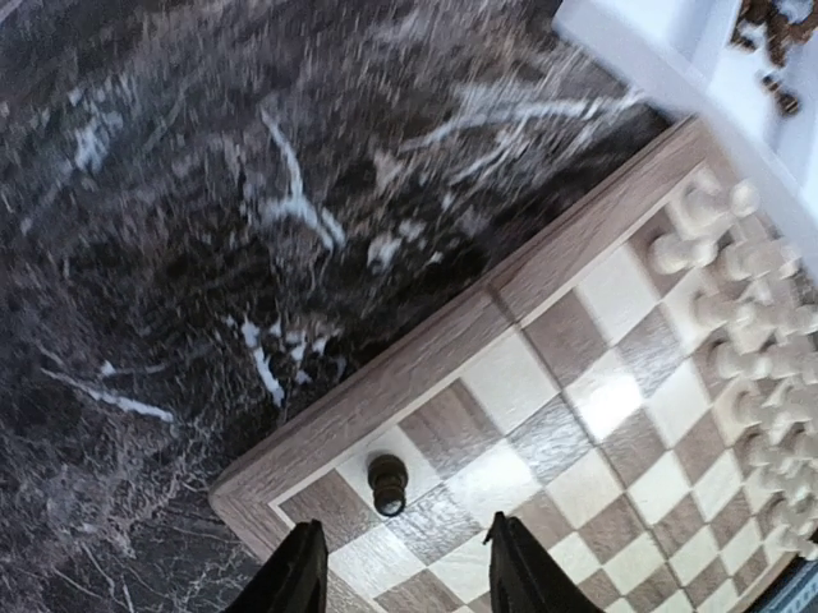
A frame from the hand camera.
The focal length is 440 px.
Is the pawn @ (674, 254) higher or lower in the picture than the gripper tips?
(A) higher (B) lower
A
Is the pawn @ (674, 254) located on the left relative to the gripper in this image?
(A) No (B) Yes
A
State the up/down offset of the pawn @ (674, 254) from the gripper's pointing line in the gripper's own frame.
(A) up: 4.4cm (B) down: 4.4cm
A
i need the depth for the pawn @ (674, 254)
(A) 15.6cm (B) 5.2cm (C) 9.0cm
A
